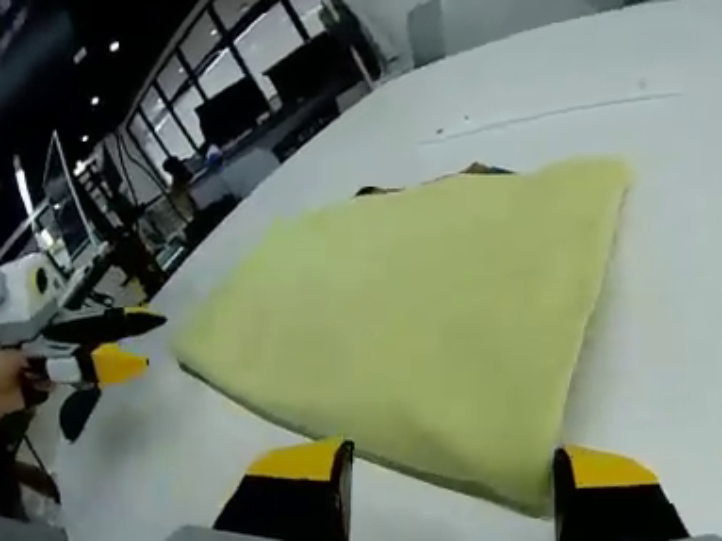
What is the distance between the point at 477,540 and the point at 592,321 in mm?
98

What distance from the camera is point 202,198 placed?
2.711m

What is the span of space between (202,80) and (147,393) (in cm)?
504.9

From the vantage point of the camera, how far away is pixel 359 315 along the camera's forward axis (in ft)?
0.701

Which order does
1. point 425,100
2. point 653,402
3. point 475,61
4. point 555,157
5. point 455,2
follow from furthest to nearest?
point 455,2
point 475,61
point 425,100
point 555,157
point 653,402

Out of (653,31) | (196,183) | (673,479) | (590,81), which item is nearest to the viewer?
(673,479)

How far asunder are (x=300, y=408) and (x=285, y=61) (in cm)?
371.6

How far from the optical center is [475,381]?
138 mm

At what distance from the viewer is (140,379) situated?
39.0 cm

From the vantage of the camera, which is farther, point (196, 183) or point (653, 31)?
point (196, 183)

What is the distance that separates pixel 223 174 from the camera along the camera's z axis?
7.939ft

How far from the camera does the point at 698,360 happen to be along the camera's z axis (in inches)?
3.90

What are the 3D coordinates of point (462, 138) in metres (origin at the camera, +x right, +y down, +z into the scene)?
(0.100, -0.135, 0.380)

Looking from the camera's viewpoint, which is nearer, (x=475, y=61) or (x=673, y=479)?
(x=673, y=479)

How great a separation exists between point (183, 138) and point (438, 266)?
19.866 feet

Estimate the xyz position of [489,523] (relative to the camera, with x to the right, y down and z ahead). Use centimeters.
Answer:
(3.8, 8.4, 10.6)

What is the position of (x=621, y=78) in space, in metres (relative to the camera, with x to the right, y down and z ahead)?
(0.255, -0.201, 0.306)

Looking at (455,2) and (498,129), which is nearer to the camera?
(498,129)

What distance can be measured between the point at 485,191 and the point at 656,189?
0.359 feet

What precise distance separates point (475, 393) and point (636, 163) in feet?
0.602

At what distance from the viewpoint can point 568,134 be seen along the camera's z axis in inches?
10.67

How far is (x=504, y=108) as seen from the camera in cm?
39.1

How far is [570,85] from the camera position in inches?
13.78
